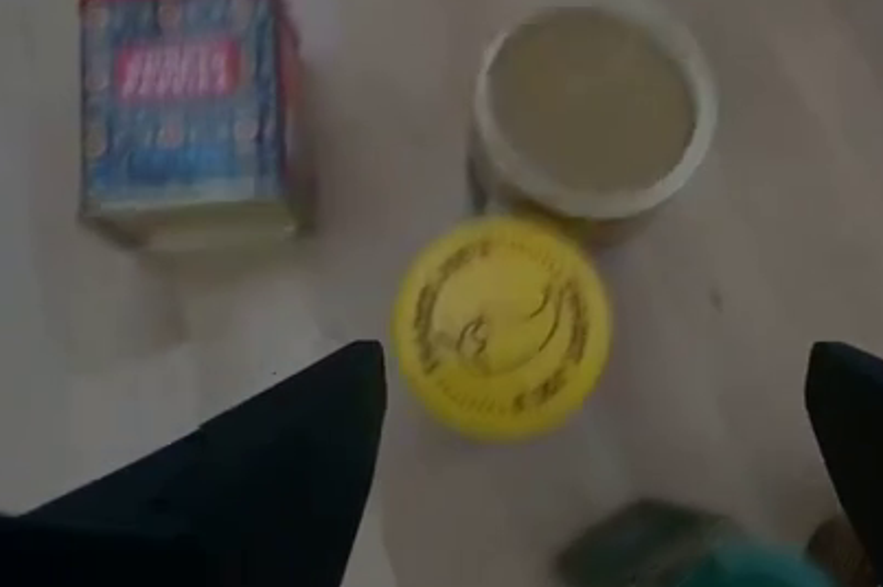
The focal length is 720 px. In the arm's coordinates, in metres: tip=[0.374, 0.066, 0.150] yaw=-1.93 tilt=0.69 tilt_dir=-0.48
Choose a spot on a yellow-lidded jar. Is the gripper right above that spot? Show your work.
Yellow-lidded jar: pixel (502, 325)
Going straight down, the gripper lands at: (557, 399)
Offset right in the image ≈ -0.012 m
Offset up in the image ≈ 0.016 m
Image right, in the arm's axes = (cos(yaw), sin(yaw)) = (cos(-1.93), sin(-1.93)) = (-0.352, -0.936)
Image up, in the arm's axes = (-sin(yaw), cos(yaw)) = (0.936, -0.352)
Move = offset right × image right + offset up × image up = -0.012 × (-0.352, -0.936) + 0.016 × (0.936, -0.352) = (0.019, 0.006) m
Target = tip + move = (0.374, 0.066) + (0.019, 0.006) = (0.393, 0.072) m
Length of the move = √(0.019² + 0.006²) = 0.01992 m
Lined up (within 0.02 m)? 0.01992 < 0.02, so yes
